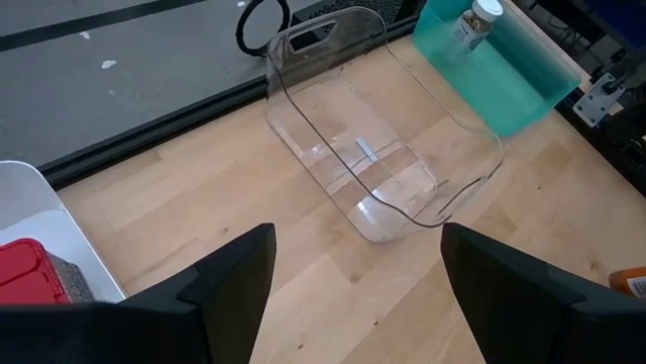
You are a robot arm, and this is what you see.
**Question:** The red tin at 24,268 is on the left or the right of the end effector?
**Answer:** Left

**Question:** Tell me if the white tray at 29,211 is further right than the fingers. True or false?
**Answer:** False

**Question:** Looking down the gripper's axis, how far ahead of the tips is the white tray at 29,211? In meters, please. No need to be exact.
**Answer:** About 0.17 meters

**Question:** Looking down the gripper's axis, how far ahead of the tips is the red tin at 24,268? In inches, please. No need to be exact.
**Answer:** About 3 inches

